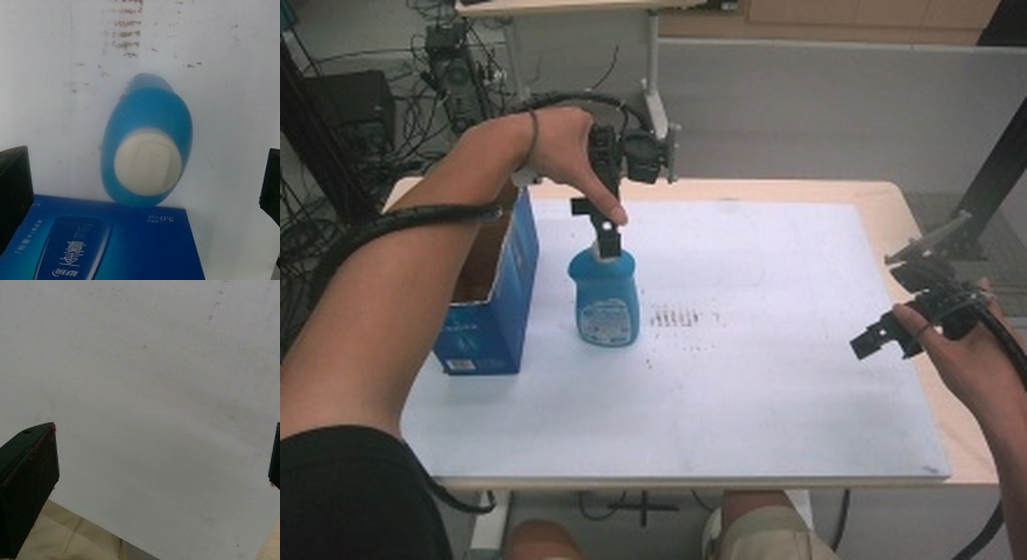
Prompt: The carton seen at <106, 245> or the bottle seen at <147, 146>, farther from camera?
Response: The carton

Prompt: Could you estimate how far the spot at <239, 155> is from the camera? Report lengths in cm.
Response: 32.8 centimeters

Prompt: The spot at <54, 223> is how far from the camera? Report lengths in cm.
Response: 28.7 centimeters

Prompt: What's the depth to the spot at <124, 25>? Report lengths in cm.
Response: 28.2 centimeters

Prompt: How much farther than the spot at <65, 212> is the spot at <270, 220> from the camera? Report lengths in cm.
Response: 4.7 centimeters

